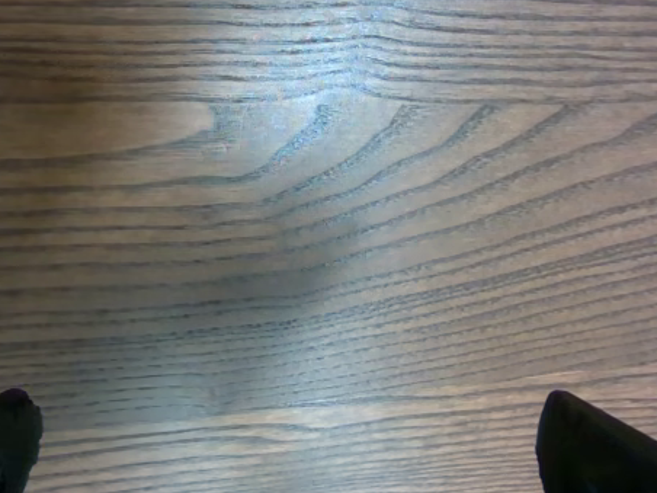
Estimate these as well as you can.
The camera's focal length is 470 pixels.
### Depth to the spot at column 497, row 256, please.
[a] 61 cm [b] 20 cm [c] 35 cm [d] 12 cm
[b]

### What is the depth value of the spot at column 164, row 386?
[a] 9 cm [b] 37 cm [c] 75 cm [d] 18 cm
[d]

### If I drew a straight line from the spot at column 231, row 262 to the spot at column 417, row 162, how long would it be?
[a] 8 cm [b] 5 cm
[a]

